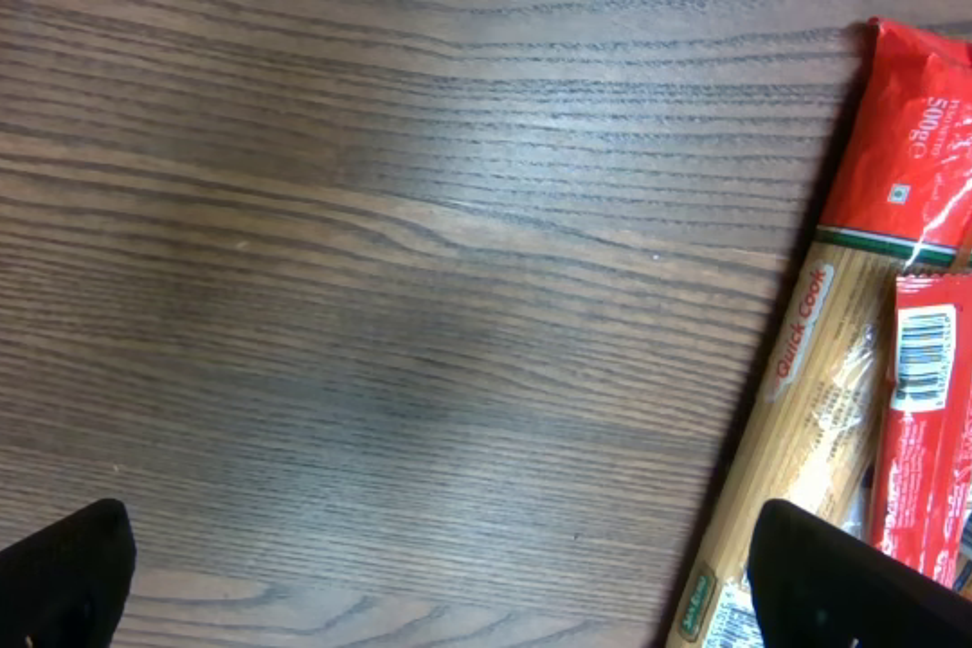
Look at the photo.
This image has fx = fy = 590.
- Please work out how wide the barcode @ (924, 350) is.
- 16 mm
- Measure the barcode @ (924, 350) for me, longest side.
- 33 mm
